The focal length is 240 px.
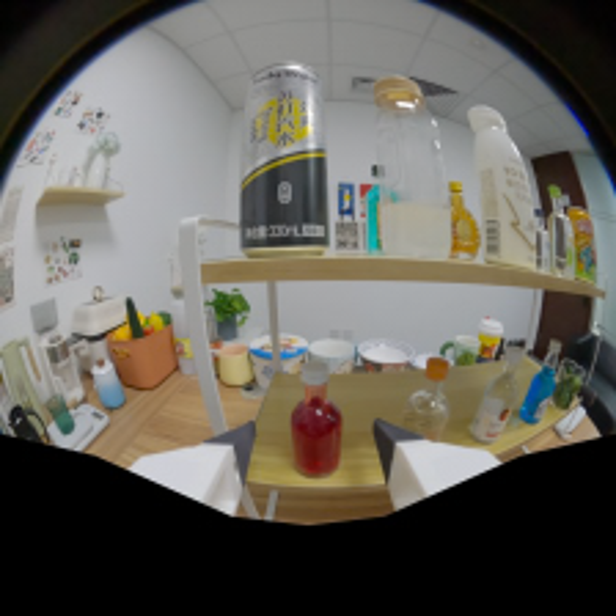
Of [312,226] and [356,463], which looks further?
[356,463]

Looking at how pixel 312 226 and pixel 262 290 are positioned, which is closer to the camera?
pixel 312 226

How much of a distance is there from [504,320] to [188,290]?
9.248ft

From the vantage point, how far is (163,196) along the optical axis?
3.348ft

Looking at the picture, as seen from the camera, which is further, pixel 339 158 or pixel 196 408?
pixel 339 158

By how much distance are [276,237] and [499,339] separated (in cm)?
73.5

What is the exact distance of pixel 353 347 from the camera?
590mm

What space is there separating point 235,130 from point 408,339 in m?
2.51

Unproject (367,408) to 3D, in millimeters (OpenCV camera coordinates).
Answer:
(68, 114, 255)

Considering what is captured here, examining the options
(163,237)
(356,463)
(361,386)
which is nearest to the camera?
(356,463)

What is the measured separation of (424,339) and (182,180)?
228.9 cm

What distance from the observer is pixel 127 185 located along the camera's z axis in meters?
0.72

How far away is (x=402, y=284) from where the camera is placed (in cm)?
191.0

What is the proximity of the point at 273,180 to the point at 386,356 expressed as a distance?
555mm

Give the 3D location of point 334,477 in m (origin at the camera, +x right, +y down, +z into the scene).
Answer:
(0.021, 0.137, 0.161)

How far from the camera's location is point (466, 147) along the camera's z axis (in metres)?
1.54

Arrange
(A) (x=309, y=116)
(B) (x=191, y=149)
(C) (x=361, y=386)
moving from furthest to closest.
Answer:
(B) (x=191, y=149)
(C) (x=361, y=386)
(A) (x=309, y=116)

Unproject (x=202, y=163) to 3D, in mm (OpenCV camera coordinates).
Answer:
(-754, -1040, 1351)

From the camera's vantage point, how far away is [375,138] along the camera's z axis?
1.63 metres

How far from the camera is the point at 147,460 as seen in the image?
0.207 ft

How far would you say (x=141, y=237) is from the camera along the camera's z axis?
35.53 inches

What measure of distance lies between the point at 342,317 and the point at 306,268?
1914 mm

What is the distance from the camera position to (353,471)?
0.544 ft
